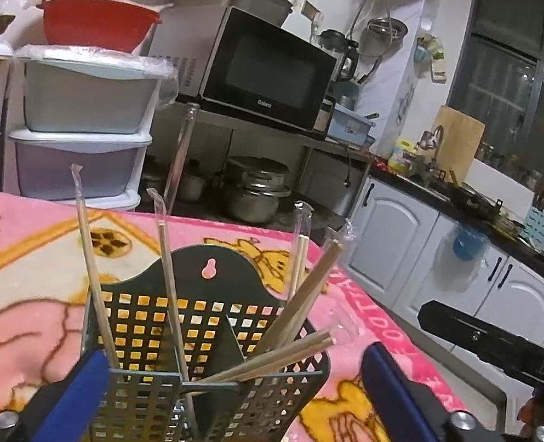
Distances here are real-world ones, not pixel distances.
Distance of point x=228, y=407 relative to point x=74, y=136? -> about 60.7 cm
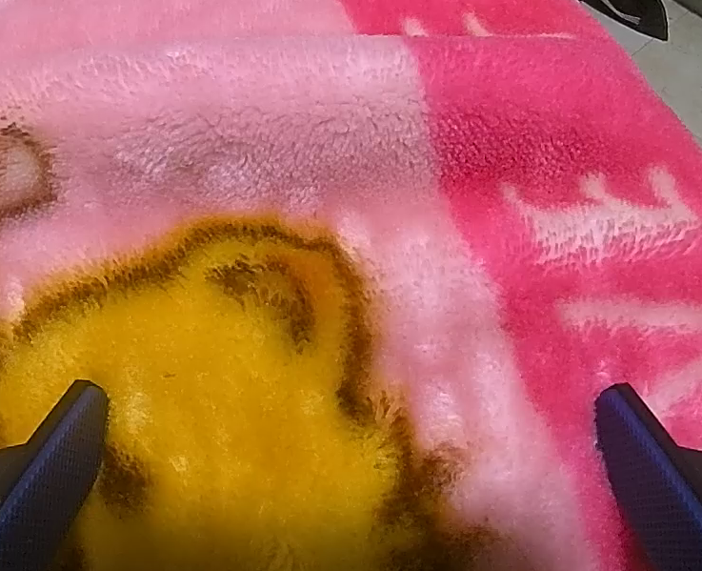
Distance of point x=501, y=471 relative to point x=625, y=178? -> about 7.8 cm
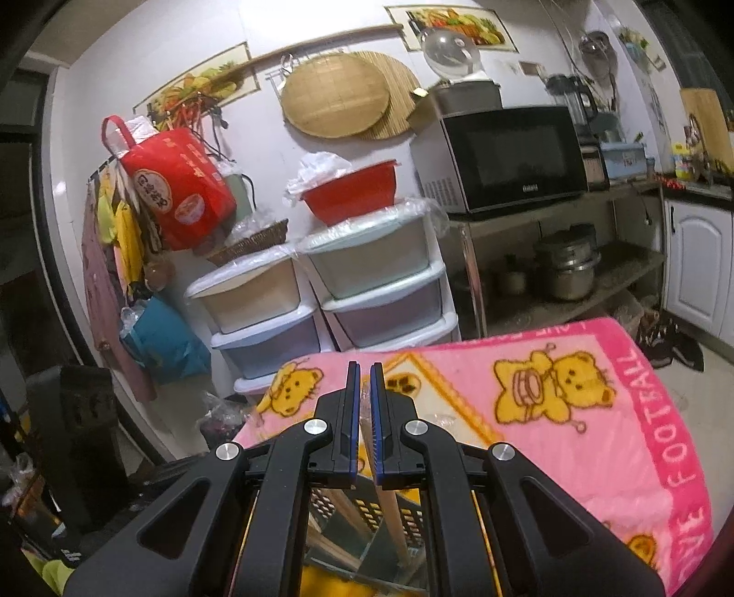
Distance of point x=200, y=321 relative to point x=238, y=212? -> about 48.1 cm
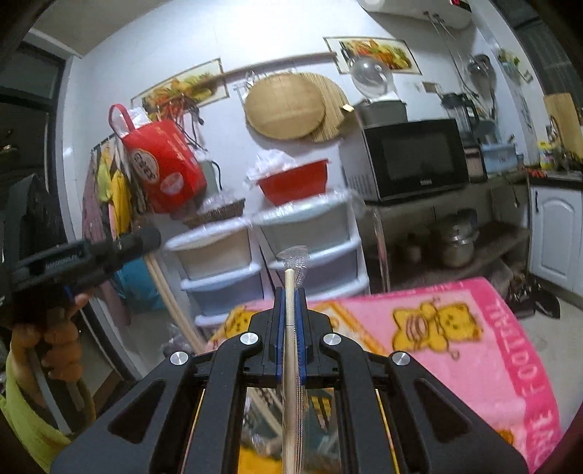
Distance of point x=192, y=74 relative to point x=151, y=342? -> about 164.0 cm
